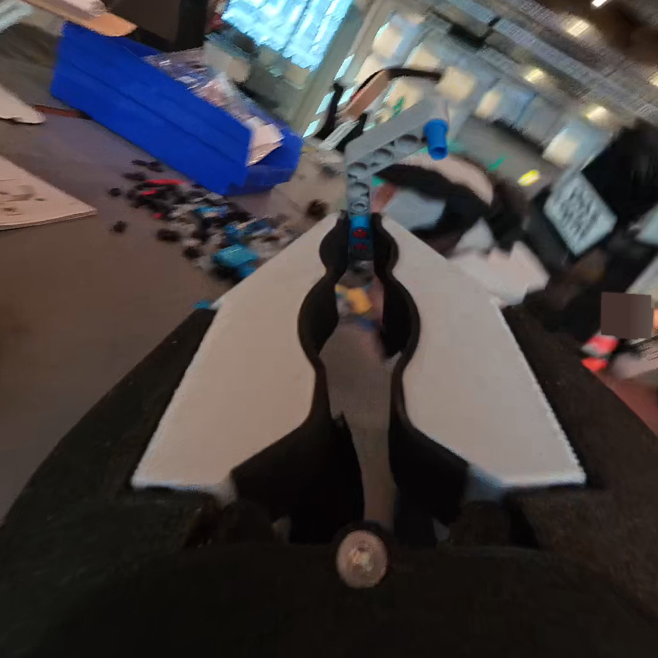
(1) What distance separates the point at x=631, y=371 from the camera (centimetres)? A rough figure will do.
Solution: 334
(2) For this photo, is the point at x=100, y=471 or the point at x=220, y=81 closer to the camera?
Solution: point at x=100, y=471
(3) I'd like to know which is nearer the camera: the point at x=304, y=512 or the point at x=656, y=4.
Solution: point at x=304, y=512
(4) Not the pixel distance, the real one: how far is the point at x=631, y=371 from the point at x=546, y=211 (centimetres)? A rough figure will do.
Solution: 375
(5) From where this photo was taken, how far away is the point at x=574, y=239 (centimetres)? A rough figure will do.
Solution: 27
